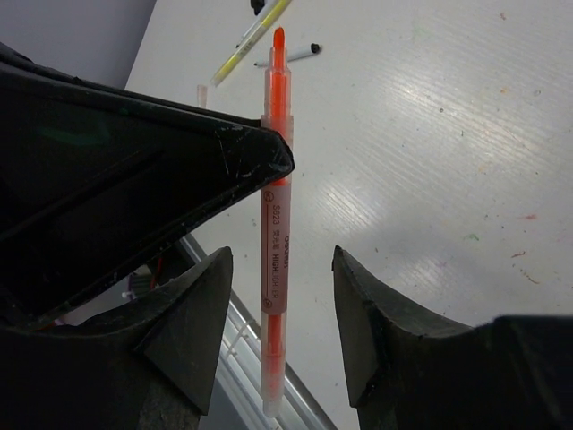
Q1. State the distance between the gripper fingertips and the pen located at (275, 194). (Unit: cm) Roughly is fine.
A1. 4

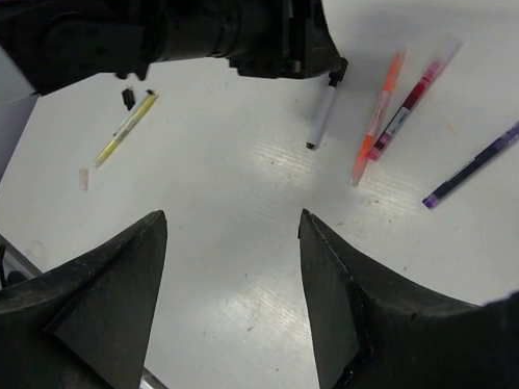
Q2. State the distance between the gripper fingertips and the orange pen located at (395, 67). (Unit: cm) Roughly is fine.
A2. 34

